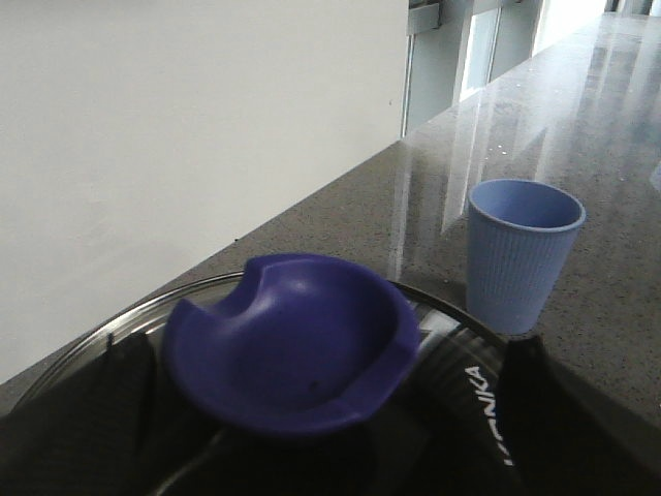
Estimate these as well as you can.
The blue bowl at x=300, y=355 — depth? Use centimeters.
The blue bowl at x=300, y=355 sits about 12.7 centimeters away.
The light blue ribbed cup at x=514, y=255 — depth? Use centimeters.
The light blue ribbed cup at x=514, y=255 sits about 37.5 centimeters away.
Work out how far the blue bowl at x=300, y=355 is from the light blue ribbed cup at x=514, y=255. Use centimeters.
About 28.6 centimeters, straight-line.
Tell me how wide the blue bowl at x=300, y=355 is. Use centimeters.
Maybe 6.1 centimeters.
